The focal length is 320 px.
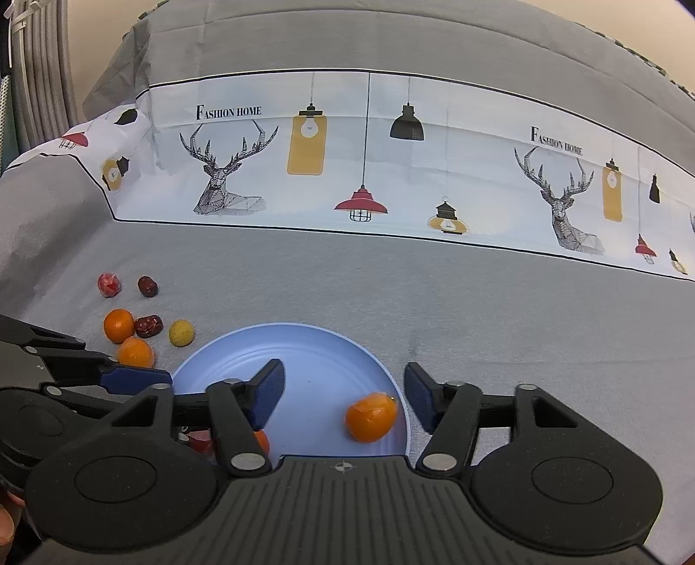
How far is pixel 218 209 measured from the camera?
19.45 inches

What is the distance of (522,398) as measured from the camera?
7.9 cm

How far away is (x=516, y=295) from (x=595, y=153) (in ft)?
1.359

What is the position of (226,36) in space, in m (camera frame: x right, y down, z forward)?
(-0.216, -0.470, 0.437)

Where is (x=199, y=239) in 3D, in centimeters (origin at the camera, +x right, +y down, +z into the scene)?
(-20.9, -7.6, 44.0)

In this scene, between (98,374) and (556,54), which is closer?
(98,374)

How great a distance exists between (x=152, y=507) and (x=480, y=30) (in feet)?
2.260

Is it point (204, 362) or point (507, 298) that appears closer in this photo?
point (204, 362)

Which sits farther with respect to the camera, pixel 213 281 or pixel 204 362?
pixel 213 281

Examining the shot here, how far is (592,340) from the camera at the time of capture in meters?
0.315

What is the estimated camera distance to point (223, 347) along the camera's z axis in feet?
0.916

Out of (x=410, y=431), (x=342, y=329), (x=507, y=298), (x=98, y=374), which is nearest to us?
(x=98, y=374)

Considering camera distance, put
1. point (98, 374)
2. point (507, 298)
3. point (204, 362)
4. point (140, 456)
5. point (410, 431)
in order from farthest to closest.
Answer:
1. point (507, 298)
2. point (204, 362)
3. point (410, 431)
4. point (98, 374)
5. point (140, 456)

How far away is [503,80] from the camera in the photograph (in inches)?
17.54

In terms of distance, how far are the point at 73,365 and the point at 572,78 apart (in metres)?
0.806

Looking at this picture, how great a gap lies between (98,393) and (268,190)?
400 millimetres

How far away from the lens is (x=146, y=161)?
0.524 metres

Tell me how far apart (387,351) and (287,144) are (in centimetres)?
39.8

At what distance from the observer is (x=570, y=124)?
45.6 centimetres

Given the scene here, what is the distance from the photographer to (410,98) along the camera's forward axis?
1.570 feet

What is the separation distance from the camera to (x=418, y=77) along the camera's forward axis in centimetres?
46.4

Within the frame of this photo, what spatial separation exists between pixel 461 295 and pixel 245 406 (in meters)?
0.329

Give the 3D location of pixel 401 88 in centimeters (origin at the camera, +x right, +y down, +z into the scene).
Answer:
(9.9, -34.4, 47.4)
